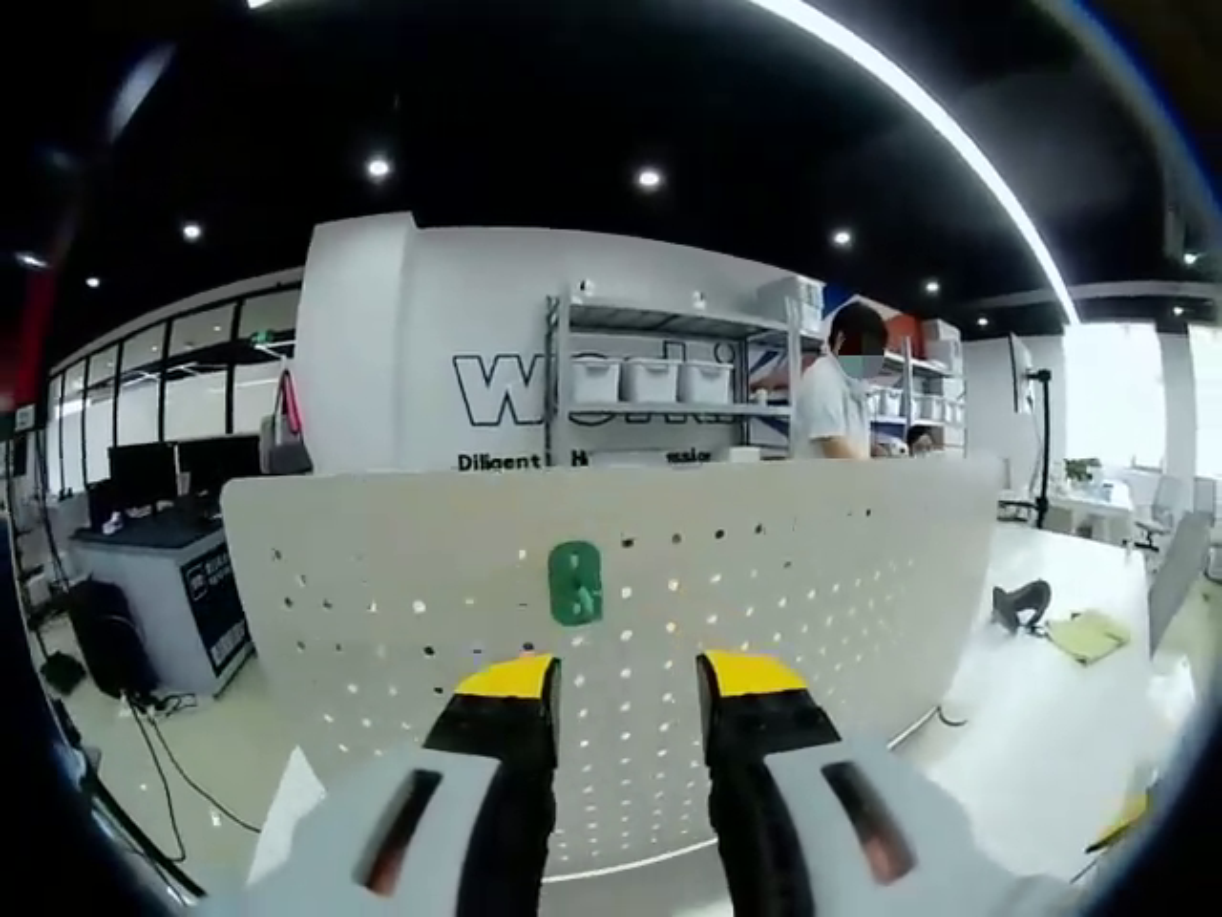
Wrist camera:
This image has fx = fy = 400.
**Question:** 0.01 m of clearance, enough for the small green plastic hook assembly?
**Answer:** no

**Question:** What's the range from the camera to the small green plastic hook assembly? In m, please.
**Answer:** 0.188 m

**Question:** How far is the white pegboard at <388, 583> away from the small green plastic hook assembly at <575, 562>? In m, please.
**Answer:** 0.092 m

